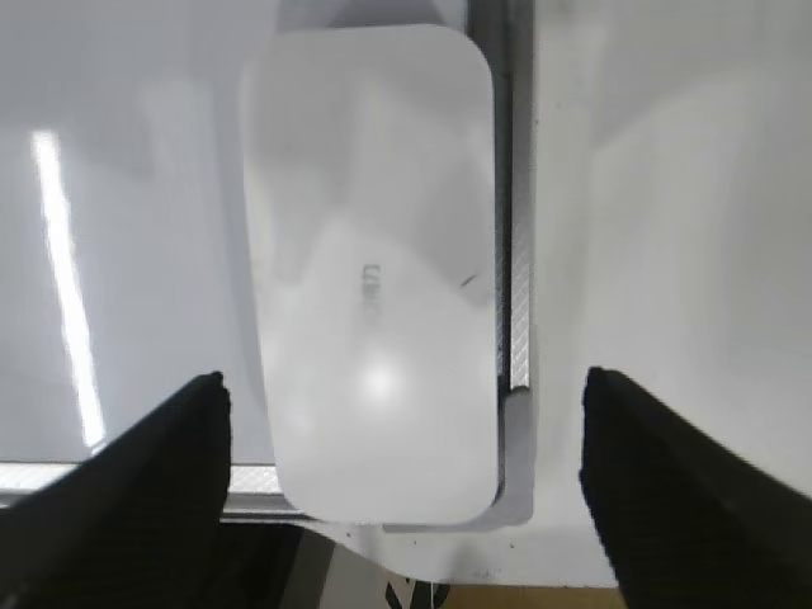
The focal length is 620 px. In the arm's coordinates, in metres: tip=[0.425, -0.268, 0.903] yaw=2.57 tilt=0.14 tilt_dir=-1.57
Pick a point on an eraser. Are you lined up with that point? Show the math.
Eraser: pixel (368, 265)
Where the gripper would land: (411, 336)
Offset right in the picture ≈ -0.011 m
Offset up in the picture ≈ 0.018 m
Picture right, in the arm's axes = (cos(yaw), sin(yaw)) = (cos(2.57), sin(2.57)) = (-0.841, 0.541)
Picture up, in the arm's axes = (-sin(yaw), cos(yaw)) = (-0.541, -0.841)
Move = offset right × picture right + offset up × picture up = -0.011 × (-0.841, 0.541) + 0.018 × (-0.541, -0.841) = (0.000, -0.021) m
Goal = tip + move = (0.425, -0.268) + (0.000, -0.021) = (0.425, -0.289) m
Distance to move = √(0.000² + (-0.021)²) = 0.021 m
Lined up (within 0.02 m)? 0.021 ≥ 0.02, so no
